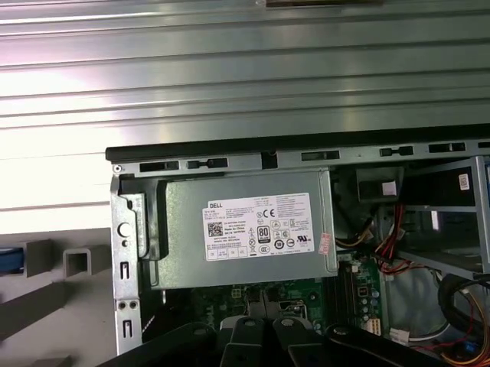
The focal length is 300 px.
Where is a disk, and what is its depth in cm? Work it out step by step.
Location: (9, 261)
Edge pixels: (12, 248), (12, 274)
Size in the image = 274 - 248 = 26 px
Physical size: about 2.7 cm
Depth = focal length * physical size / size in the image = 300 * 2.7 / 26 = 31.2 cm
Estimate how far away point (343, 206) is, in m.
0.369
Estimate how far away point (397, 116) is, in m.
0.384
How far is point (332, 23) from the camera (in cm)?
39.0
